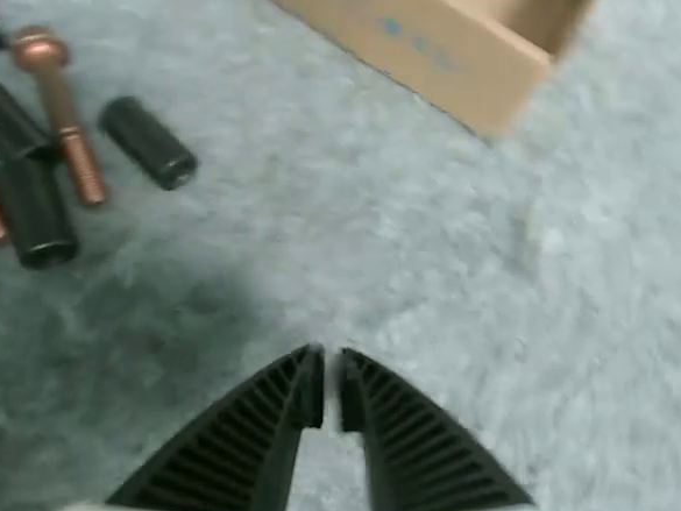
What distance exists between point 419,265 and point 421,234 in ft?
0.045

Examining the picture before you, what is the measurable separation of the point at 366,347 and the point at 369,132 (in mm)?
92

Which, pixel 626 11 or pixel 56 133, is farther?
pixel 626 11

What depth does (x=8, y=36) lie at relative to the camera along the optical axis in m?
0.207

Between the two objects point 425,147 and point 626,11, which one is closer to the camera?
point 425,147

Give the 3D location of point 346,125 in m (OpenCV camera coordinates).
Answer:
(0.002, -0.055, 0.221)

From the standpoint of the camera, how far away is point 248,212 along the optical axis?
0.199 metres

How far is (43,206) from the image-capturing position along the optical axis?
0.577 ft

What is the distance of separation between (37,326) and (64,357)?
0.014 meters

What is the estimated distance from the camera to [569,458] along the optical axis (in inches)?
7.36

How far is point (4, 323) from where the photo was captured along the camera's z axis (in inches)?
6.73

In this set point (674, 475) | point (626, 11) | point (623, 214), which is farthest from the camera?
point (626, 11)

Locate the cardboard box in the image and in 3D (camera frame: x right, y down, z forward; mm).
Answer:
[417, 41], at (31, -87, 214)

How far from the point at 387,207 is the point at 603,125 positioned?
0.121m

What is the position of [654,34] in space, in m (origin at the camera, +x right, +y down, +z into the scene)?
(0.169, -0.119, 0.277)

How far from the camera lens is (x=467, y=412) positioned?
18.6cm

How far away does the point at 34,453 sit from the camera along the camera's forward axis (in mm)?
160

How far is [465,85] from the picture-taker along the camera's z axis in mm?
218
